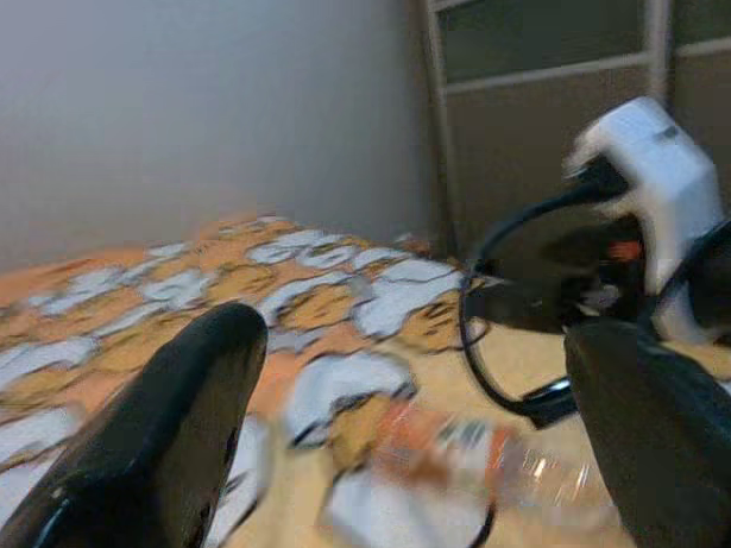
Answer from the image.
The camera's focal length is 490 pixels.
### Which has the larger depth value, the bottle at 502,463 or point 287,319?
point 287,319

### Work out how far the bottle at 502,463 is from point 682,312. A rough figure will do. Say it as you would aloud.
fourteen centimetres

### Compared with point 682,312, is point 446,383 farther from the camera?
yep

### please estimate depth for point 207,520
A rough figure will do. Say it as you would aloud.
eight centimetres

### Which of the two, point 607,289 or point 686,16, is further from the camera?
point 686,16

### Work out how far point 447,329 is from the camera's viewpoint. A rough figure will do. Say it as you would aloud.
forty-five centimetres

